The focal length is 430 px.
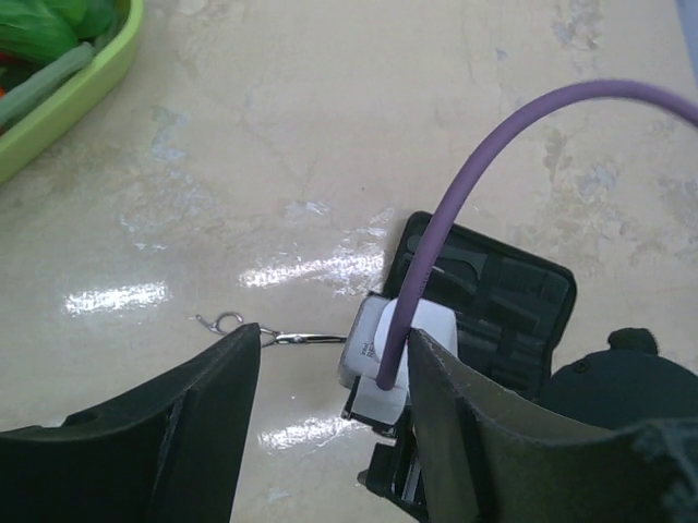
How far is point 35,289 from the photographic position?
37.5 centimetres

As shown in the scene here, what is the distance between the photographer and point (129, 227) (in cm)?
40.3

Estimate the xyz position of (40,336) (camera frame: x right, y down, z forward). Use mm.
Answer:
(-279, 63, 371)

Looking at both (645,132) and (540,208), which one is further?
(645,132)

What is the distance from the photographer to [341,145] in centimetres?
47.1

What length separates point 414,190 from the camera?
48.8cm

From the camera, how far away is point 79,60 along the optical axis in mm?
318

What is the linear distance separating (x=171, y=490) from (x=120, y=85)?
1.481ft

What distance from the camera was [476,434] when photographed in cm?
7.0

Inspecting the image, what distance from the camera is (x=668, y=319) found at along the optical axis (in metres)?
0.565

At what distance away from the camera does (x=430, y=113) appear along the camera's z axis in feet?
1.663

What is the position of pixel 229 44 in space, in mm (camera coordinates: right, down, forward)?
(-136, -237, 452)

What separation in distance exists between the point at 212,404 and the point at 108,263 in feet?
1.175

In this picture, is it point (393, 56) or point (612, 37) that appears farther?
point (612, 37)

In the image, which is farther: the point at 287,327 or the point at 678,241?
the point at 678,241

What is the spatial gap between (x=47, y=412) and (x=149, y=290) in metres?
0.132

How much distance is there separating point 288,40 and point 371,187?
0.619 ft
